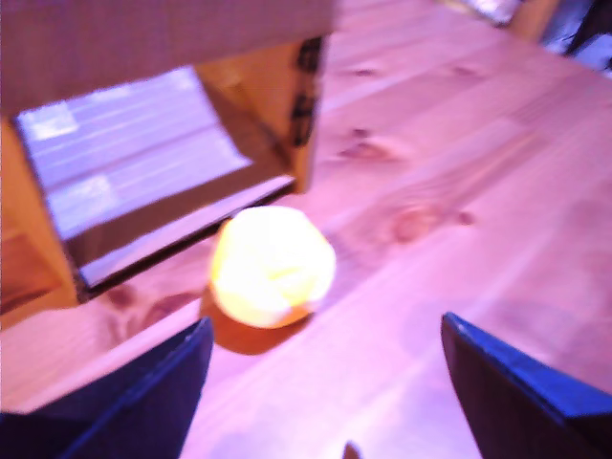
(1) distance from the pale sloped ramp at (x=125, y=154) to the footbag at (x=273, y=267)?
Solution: ~137 mm.
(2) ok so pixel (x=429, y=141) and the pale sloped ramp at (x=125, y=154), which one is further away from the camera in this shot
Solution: Pixel (x=429, y=141).
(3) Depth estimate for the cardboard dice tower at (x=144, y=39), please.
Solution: ~156 mm.
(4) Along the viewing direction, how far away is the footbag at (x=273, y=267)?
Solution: ~189 mm.
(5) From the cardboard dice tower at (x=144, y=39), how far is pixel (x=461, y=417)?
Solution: ~198 mm.
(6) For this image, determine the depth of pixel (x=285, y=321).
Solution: ~194 mm.
